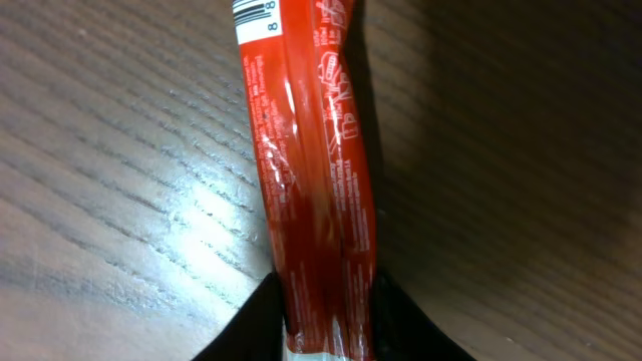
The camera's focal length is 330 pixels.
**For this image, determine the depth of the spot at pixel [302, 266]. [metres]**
About 0.083 m.

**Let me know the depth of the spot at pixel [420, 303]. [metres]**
About 0.099 m.

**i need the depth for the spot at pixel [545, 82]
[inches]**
About 3.3 in.

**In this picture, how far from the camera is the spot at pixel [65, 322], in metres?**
About 0.100 m.

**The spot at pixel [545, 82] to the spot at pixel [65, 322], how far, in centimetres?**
About 15.6 cm.

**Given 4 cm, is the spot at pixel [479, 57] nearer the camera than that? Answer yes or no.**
No.

